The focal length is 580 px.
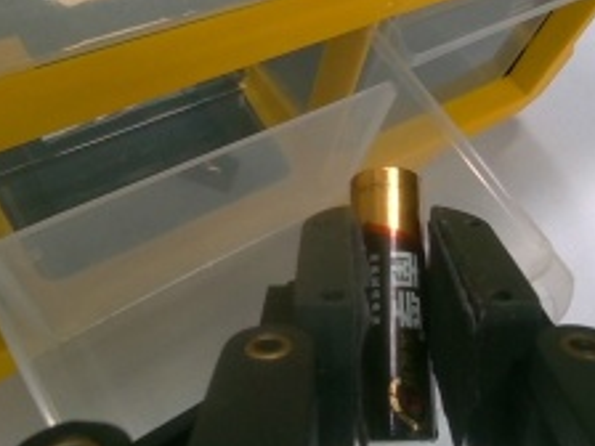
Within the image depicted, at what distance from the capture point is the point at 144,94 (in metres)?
0.136

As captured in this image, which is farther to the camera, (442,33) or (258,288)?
(258,288)

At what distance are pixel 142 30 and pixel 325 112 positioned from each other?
5.2 cm

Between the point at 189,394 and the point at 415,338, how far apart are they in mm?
140

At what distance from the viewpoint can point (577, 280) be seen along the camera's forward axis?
0.862 ft

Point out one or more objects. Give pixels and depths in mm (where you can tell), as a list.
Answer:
- copper-coloured end cap (386,197): 95 mm
- pulled-out clear plastic drawer (171,213)

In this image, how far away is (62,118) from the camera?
128 millimetres

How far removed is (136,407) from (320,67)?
0.445 ft

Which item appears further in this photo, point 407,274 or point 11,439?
point 11,439

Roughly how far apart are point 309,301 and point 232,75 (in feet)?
0.644

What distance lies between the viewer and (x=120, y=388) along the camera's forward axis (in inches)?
8.17

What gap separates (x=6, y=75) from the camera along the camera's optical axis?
12.0 centimetres

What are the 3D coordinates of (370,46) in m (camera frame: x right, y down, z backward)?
(0.022, -0.053, -0.171)

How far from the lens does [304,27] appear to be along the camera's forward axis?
0.148 meters

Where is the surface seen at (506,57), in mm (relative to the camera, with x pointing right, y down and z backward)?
(97, -77, -261)

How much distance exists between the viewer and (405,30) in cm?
17.2

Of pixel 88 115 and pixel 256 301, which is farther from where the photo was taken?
pixel 256 301

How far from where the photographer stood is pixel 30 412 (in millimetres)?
200
